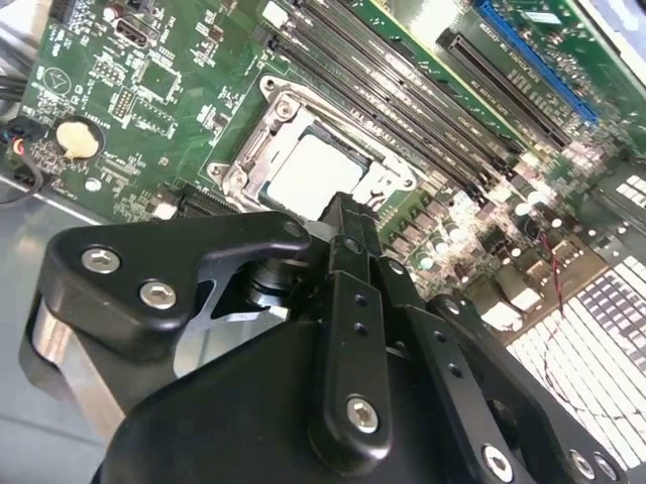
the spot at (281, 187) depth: 221 mm
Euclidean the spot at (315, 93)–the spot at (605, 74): 122 mm
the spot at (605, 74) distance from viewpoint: 147 mm
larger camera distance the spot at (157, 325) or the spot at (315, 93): the spot at (315, 93)
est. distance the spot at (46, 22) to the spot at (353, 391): 212 mm
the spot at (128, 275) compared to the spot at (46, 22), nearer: the spot at (128, 275)
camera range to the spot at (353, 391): 65 mm
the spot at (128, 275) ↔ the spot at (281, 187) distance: 156 mm
